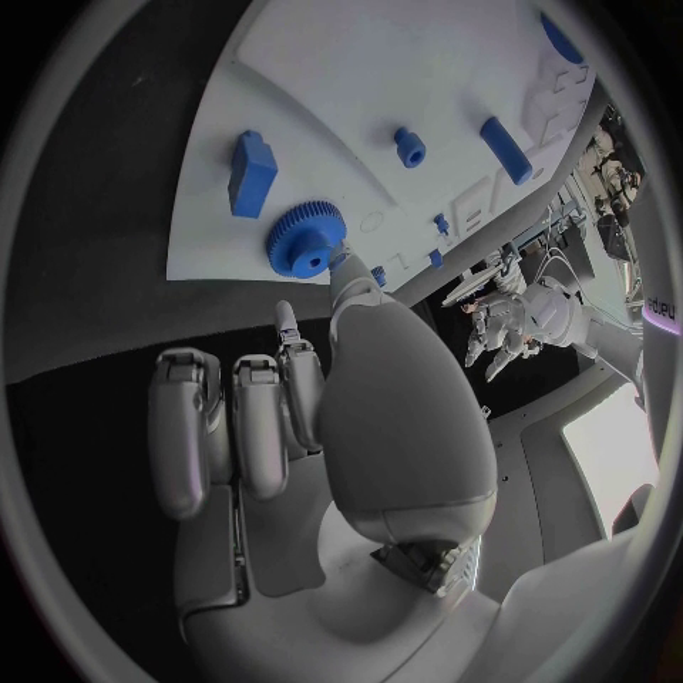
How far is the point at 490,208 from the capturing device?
0.209 metres

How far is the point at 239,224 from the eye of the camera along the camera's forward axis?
103 mm

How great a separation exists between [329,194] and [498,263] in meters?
1.761

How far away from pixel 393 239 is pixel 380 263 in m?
0.049

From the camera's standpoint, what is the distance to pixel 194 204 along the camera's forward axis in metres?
0.075

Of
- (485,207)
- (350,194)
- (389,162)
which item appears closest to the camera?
(389,162)

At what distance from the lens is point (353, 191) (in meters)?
0.119

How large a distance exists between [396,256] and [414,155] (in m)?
0.181

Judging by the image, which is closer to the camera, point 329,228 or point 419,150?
point 419,150

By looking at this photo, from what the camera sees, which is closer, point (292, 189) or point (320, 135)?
point (320, 135)

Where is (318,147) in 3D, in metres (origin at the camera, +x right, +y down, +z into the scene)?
(-0.009, -0.081, 0.081)

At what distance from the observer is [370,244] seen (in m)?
0.194

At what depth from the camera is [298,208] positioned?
0.109 m

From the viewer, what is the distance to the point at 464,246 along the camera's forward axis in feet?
1.158

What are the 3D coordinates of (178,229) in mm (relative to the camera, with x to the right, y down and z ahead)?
(-89, -51, 81)

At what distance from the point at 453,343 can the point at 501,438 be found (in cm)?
137.2

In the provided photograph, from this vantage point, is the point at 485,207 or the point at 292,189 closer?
the point at 292,189

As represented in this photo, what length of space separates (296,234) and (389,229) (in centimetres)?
11.1

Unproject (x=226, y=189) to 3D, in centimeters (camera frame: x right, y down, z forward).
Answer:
(-5.7, -6.3, 7.9)

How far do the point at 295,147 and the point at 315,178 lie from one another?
0.024 meters

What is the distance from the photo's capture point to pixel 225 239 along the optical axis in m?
0.107

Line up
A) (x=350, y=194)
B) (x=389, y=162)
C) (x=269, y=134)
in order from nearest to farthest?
(x=269, y=134), (x=389, y=162), (x=350, y=194)

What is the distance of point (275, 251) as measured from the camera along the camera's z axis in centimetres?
12.0
